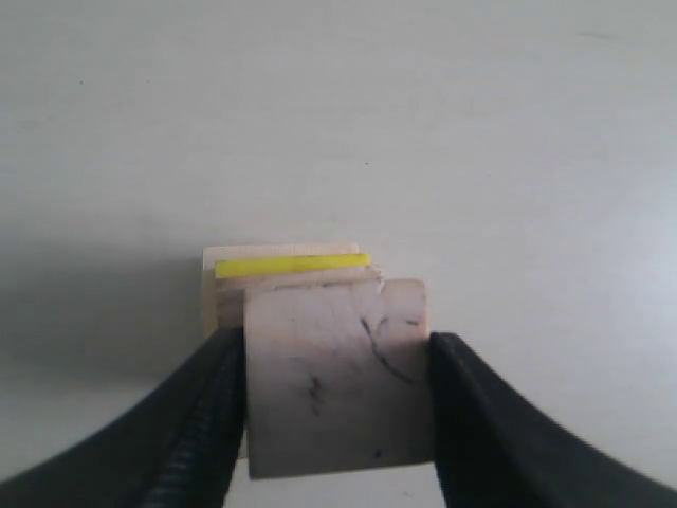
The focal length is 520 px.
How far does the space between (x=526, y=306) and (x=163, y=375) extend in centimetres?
24.4

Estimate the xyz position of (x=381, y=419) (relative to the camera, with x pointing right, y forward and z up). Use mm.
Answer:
(9, 107, -39)

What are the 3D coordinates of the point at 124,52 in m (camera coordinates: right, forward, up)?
(-0.133, 0.330, 0.112)

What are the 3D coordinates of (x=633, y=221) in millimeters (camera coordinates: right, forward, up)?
(220, 390, 6)

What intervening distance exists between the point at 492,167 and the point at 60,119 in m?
0.28

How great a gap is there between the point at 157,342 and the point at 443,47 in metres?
0.28

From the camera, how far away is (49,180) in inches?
12.33

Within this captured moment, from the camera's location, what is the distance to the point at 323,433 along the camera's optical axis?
0.10 meters

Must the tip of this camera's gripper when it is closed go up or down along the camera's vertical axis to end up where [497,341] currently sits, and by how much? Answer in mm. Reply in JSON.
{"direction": "down", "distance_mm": 44}

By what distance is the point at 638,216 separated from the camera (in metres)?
0.39

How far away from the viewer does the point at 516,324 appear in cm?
36.3

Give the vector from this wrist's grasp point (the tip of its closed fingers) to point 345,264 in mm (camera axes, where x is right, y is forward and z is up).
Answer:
(2, 82, 19)

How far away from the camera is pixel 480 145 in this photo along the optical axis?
1.220ft

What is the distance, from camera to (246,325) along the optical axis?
4.18 inches

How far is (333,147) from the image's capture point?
0.35 m

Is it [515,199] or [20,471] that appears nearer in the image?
[20,471]

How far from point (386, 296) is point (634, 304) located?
13.55 inches

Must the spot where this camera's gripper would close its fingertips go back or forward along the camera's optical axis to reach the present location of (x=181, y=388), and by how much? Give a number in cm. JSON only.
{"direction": "back", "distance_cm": 3.2}

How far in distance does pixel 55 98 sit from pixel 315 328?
0.29 m

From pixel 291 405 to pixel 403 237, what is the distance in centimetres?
25.6

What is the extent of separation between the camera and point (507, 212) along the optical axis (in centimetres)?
37.0

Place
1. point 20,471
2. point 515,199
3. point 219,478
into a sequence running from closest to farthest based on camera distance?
point 219,478 → point 20,471 → point 515,199

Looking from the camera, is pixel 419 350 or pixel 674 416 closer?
pixel 419 350

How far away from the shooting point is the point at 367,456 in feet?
0.35

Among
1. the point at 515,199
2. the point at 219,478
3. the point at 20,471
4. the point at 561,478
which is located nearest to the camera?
the point at 561,478

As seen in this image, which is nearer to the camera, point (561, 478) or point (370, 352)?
point (561, 478)

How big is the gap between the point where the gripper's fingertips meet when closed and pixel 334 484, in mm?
243
